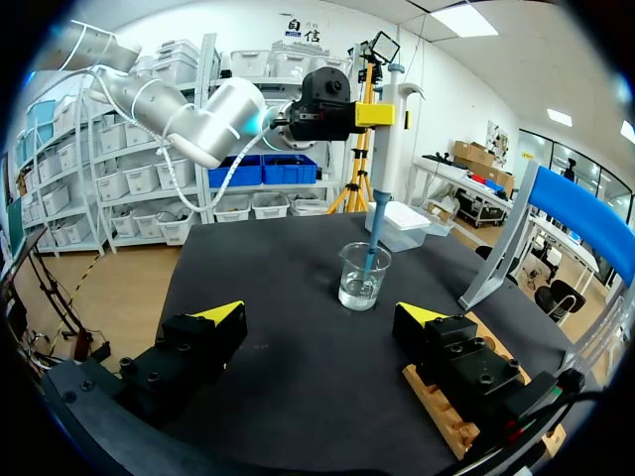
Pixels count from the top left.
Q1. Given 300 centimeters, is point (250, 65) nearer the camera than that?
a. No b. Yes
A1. b

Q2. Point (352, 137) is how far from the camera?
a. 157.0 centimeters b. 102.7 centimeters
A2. a

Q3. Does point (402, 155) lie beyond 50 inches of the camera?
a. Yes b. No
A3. a

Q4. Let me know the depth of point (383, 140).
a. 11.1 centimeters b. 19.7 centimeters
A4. b

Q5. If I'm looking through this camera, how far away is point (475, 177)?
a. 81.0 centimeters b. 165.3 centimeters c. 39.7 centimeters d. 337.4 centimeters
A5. b

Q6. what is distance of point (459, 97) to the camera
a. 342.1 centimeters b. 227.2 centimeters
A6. b

